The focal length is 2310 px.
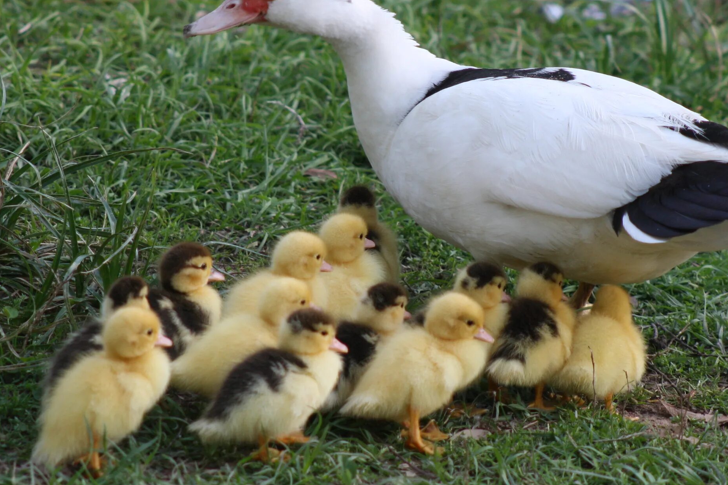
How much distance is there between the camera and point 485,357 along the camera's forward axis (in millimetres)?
6993

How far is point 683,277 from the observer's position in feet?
30.0

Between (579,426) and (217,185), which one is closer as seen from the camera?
(579,426)

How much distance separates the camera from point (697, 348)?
27.2 ft

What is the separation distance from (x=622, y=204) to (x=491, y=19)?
5652mm

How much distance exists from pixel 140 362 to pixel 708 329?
2.91m

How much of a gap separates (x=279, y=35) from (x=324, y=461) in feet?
17.4

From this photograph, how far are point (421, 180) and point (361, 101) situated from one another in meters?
0.73

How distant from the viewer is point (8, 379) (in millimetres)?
7014

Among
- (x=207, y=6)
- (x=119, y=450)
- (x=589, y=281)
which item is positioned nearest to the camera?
(x=119, y=450)

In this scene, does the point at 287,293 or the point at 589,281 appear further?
the point at 589,281

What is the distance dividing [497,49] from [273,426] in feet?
19.0

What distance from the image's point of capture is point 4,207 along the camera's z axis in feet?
24.4

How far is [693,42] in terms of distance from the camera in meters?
11.9

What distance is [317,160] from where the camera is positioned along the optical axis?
9939mm

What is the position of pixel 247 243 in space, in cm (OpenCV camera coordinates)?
(-44, 1, 885)

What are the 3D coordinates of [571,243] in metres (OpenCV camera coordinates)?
(0.67, 0.00, 7.40)

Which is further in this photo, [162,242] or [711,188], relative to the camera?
[162,242]

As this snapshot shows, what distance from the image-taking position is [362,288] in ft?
25.3

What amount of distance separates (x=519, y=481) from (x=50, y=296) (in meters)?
1.72

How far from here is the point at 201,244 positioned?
7.79 meters

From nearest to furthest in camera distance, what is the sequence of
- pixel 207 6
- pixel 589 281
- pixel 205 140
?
pixel 589 281
pixel 205 140
pixel 207 6

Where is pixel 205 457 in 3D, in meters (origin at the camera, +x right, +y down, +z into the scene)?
(-0.44, 0.60, 6.50)
